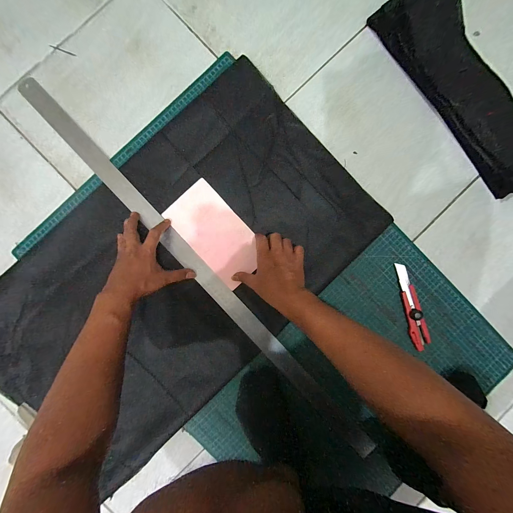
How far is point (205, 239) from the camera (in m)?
0.441
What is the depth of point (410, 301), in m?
0.441
